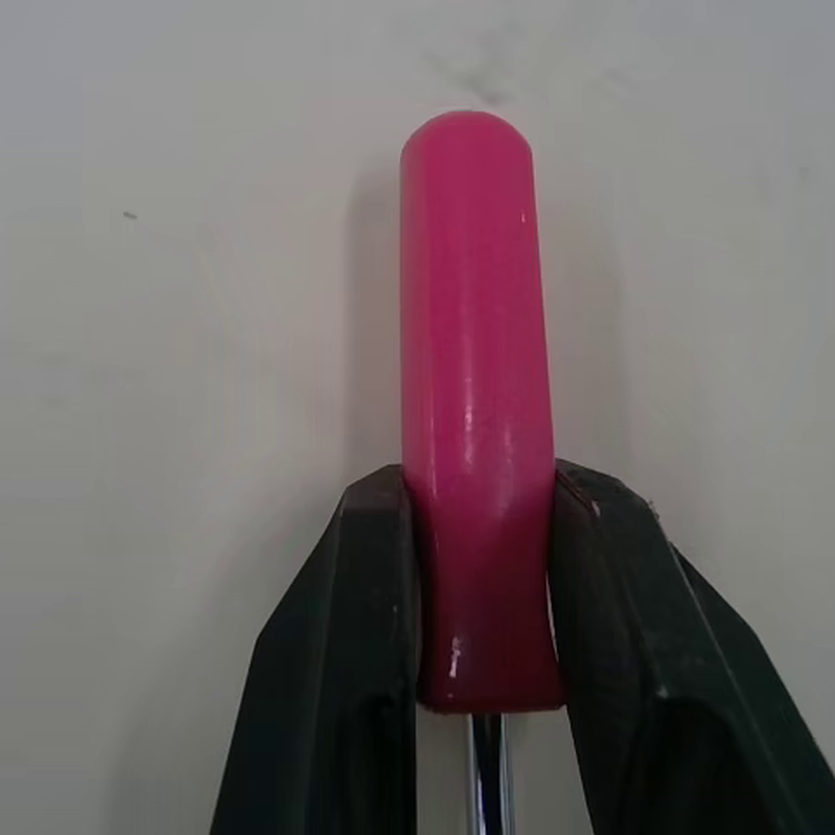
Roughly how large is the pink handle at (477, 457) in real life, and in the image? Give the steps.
True size ≈ 8.5 cm
Opposite edges: (453, 114), (496, 711)
Size in pixels = √((496 − 453)² + (711 − 114)²) = 599 px
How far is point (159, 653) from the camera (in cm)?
9.3
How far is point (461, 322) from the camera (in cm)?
9.4
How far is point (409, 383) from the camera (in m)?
0.096
